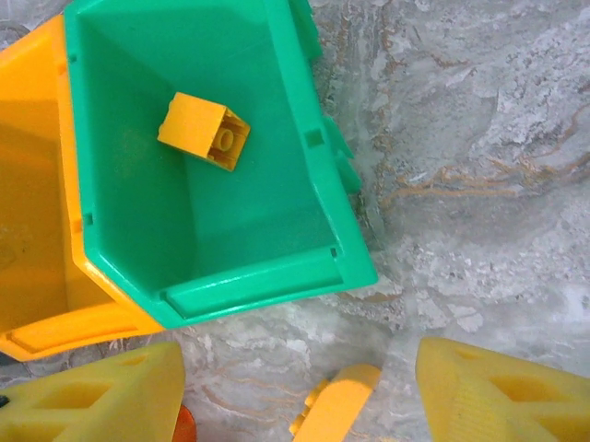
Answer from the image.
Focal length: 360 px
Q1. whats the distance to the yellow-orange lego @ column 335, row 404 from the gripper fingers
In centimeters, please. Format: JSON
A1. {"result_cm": 8.8}

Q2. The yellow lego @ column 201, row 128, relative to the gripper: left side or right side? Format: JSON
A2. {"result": "left"}

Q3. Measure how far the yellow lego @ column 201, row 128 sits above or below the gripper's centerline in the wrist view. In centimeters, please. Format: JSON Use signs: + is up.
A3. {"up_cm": 3.2}

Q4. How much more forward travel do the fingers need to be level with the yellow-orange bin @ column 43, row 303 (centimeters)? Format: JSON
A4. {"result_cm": 13.6}

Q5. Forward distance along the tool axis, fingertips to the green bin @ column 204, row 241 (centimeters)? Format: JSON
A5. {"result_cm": 13.7}

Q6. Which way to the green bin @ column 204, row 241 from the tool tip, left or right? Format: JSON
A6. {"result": "left"}

